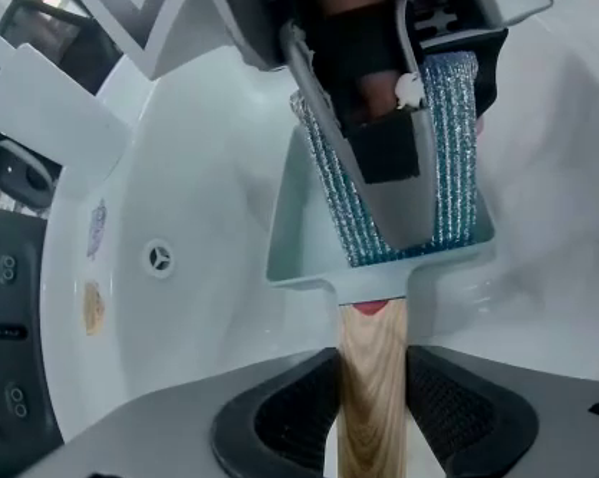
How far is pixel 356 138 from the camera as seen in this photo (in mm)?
59

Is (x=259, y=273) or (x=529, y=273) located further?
(x=259, y=273)

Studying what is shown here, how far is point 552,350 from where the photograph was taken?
0.233 feet

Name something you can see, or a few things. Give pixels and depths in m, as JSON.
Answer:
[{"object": "pale teal pan", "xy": [299, 236], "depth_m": 0.183}, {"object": "blue scrubber", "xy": [453, 150], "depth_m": 0.076}, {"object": "wooden handle", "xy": [368, 363], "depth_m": 0.091}]

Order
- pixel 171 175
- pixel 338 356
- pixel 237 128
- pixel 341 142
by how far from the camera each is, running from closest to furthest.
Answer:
1. pixel 341 142
2. pixel 338 356
3. pixel 171 175
4. pixel 237 128

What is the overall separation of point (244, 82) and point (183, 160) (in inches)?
6.46

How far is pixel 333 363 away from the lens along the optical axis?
9.0cm

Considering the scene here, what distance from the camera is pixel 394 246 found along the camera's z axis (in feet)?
0.349

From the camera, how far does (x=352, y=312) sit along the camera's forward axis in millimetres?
108

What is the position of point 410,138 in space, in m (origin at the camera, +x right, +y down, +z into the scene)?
(0.031, -0.030, 0.054)

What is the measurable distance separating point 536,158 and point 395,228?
0.193m

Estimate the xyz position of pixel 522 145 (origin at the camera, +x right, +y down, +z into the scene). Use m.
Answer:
(0.208, -0.097, 0.130)

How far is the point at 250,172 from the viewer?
252mm

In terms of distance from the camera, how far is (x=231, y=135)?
24.1cm

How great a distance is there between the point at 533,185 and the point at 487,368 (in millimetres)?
180

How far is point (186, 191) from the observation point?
0.607 ft

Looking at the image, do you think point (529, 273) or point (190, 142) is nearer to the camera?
point (529, 273)

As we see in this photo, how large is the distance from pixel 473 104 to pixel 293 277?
0.507ft
